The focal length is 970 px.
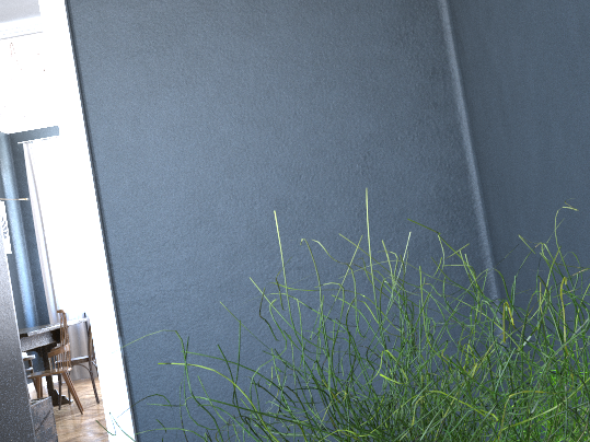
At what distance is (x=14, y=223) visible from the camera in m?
11.1

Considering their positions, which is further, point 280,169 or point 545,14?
point 280,169

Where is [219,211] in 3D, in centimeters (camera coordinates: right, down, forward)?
(-27, -3, 350)

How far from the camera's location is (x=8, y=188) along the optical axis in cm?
1113

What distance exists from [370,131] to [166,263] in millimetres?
871

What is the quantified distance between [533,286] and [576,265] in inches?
23.5

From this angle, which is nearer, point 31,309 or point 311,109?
point 311,109

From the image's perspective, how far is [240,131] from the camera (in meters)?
3.50

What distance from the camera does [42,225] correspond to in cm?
1119

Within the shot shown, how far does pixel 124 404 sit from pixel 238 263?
2.11 ft

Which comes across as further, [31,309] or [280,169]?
[31,309]

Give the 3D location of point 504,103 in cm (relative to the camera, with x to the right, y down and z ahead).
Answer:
(58, -32, 266)

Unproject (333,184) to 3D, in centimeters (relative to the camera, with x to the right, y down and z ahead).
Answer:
(14, -13, 347)

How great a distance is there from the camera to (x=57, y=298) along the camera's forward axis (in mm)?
11195

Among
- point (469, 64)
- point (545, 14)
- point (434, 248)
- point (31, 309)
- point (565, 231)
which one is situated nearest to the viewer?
point (545, 14)

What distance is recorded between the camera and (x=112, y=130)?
3.54 m

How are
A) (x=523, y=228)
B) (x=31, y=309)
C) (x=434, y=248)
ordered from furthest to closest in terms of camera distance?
(x=31, y=309) → (x=434, y=248) → (x=523, y=228)

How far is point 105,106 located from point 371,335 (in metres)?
1.27

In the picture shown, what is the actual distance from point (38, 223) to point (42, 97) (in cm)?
180

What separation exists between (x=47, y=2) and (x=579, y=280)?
228 centimetres

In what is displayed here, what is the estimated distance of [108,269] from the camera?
11.5 ft

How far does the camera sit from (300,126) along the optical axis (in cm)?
349

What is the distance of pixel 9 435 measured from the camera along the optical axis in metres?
5.28
